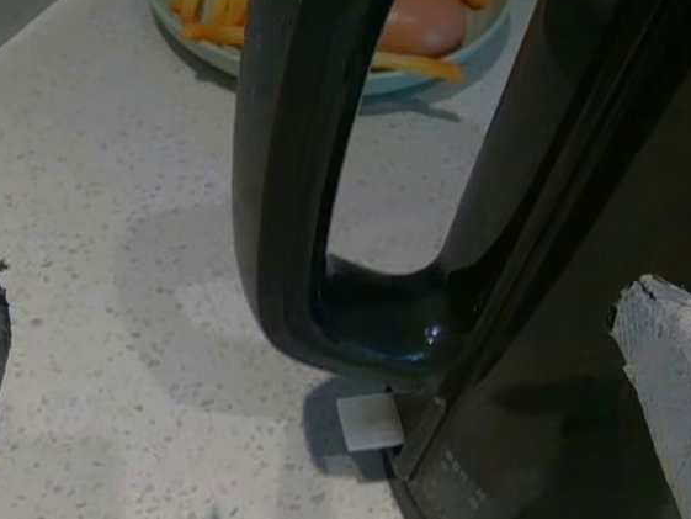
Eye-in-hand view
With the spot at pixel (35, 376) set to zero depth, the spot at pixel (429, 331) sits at -11.4 cm.
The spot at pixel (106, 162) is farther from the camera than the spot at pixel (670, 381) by 26.4 cm.
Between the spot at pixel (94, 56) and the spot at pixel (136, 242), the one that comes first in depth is the spot at pixel (136, 242).
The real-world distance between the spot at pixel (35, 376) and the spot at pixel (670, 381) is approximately 24.7 cm.
